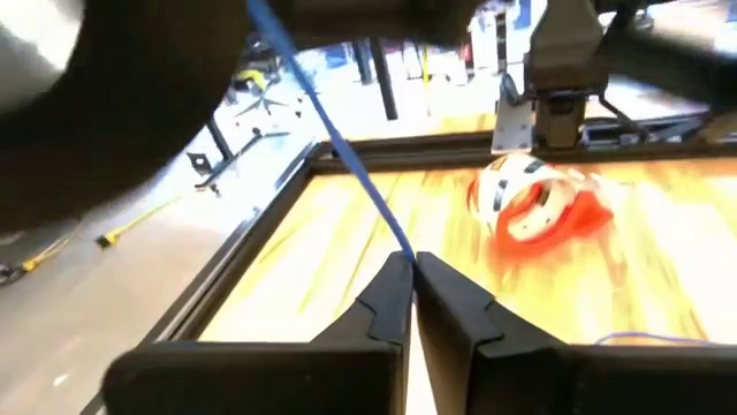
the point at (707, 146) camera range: 40.9 cm
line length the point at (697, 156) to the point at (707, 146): 1.3 cm
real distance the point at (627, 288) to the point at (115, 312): 205.5 cm
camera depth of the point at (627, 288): 31.2 cm
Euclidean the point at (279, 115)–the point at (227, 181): 99.0 cm
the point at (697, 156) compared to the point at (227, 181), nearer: The point at (697, 156)
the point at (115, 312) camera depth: 173.6 cm
